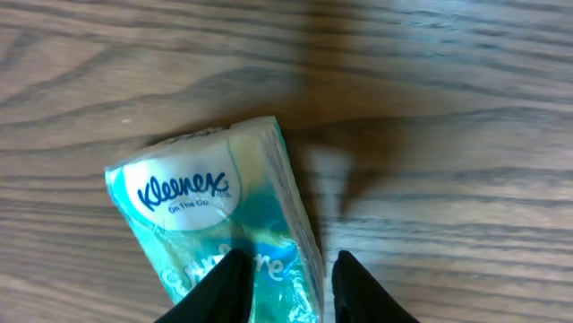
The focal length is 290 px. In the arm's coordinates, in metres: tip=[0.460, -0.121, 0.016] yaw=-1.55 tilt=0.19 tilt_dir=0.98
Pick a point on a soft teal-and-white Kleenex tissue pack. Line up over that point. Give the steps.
Soft teal-and-white Kleenex tissue pack: at (203, 191)
Spot straight below the gripper: (284, 265)
Error right in the picture ≈ -0.022 m
Error up in the picture ≈ 0.027 m
Picture right, in the arm's axes = (cos(yaw), sin(yaw)) = (cos(-1.55), sin(-1.55)) = (0.021, -1.000)
Picture up, in the arm's axes = (-sin(yaw), cos(yaw)) = (1.000, 0.021)
Move = error right · picture right + error up · picture up = -0.022 · (0.021, -1.000) + 0.027 · (1.000, 0.021) = (0.027, 0.023) m
Target = tip + move = (0.460, -0.121) + (0.027, 0.023) = (0.487, -0.098) m
Length of the move = √(0.027² + 0.023²) = 0.035 m
Lined up before moving (within 0.02 m)? 0.035 ≥ 0.02, so no
